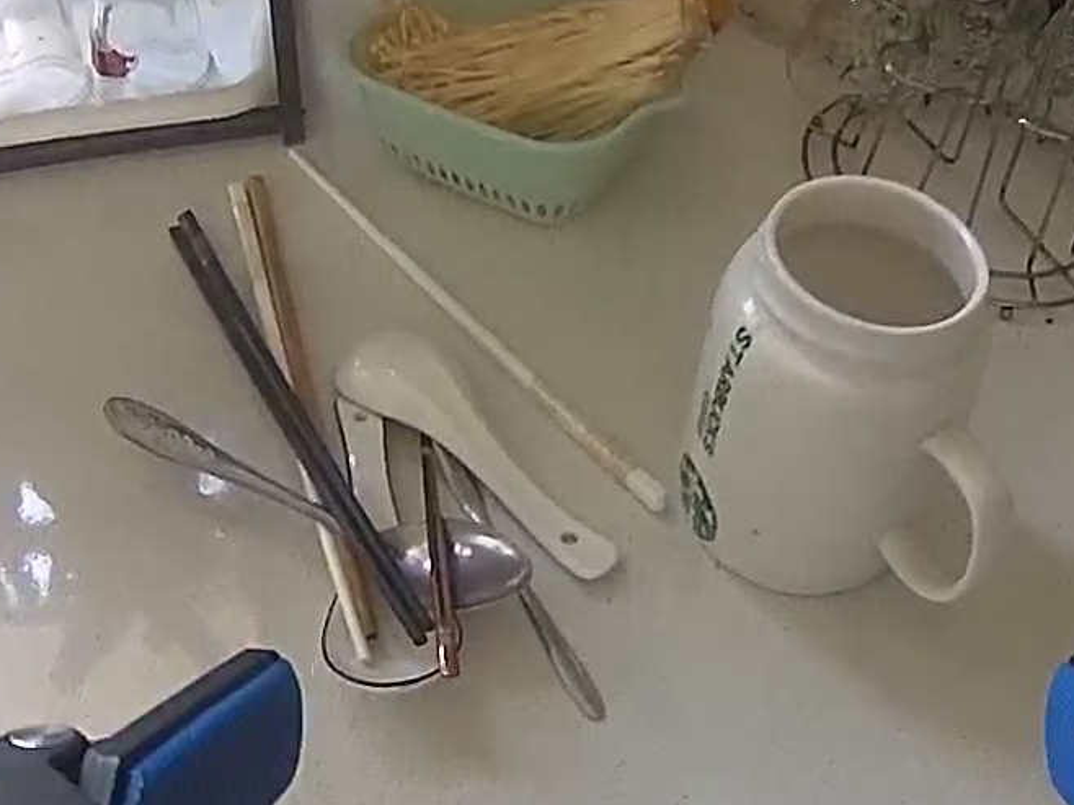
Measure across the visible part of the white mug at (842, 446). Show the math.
True size ≈ 14.3 cm
Endpoints: (837, 593), (853, 177)
Size in pixels = √((853 − 837)² + (593 − 177)²) = 416 px
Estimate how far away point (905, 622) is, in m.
0.43
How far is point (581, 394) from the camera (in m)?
0.48
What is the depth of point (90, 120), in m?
0.53
